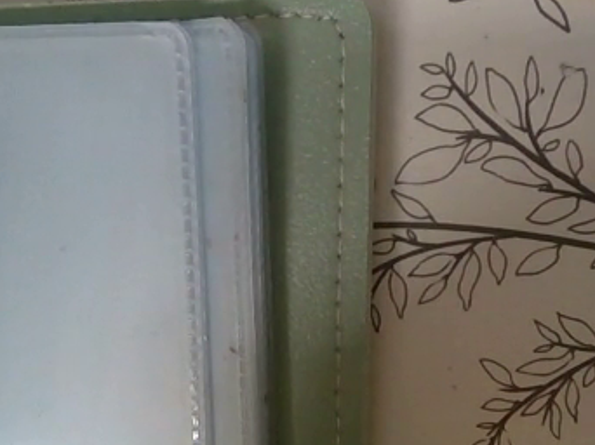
Operator: Depth reading at point <345, 160>? Use centimeters. Leave out the unit.
Robot: 8.6
Operator: Is point <190, 254> nearer than 20 centimeters to the camera or not? (yes/no)
Robot: Yes.
Operator: Is it more than 3 centimeters from the camera to point <477, 89>? (yes/no)
Robot: Yes.
